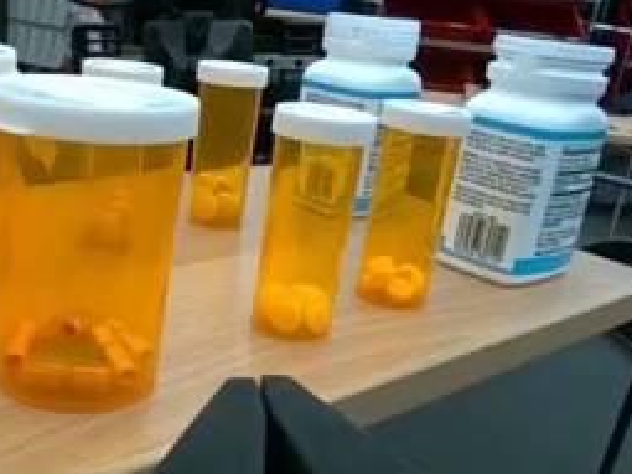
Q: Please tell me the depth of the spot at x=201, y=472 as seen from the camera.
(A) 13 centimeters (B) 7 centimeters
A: B
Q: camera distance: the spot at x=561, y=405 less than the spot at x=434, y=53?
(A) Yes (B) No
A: A
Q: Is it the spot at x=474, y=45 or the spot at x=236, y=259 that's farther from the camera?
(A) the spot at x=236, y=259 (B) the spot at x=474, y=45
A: B
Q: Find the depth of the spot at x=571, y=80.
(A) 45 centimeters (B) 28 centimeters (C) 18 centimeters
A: B
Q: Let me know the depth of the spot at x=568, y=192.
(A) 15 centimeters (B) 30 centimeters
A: B
